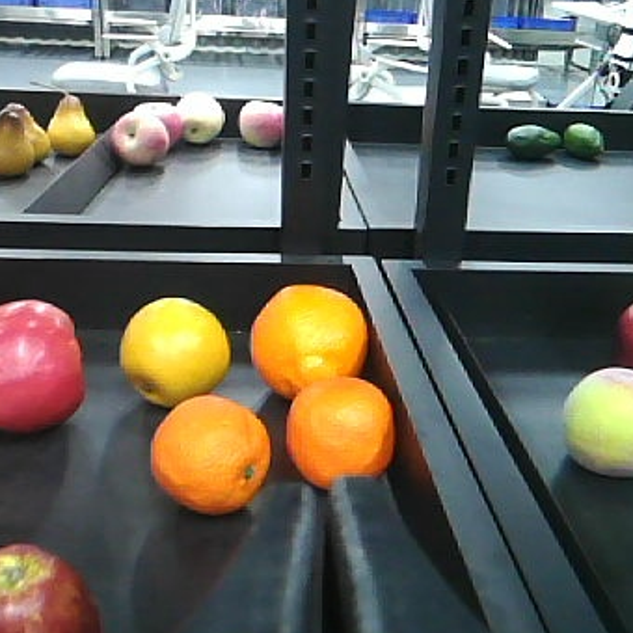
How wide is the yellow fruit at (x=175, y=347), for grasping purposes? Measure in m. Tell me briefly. The width of the yellow fruit at (x=175, y=347) is 0.080 metres.
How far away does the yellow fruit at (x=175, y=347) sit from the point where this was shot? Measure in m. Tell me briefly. Measured from the camera, the yellow fruit at (x=175, y=347) is 0.679 metres away.
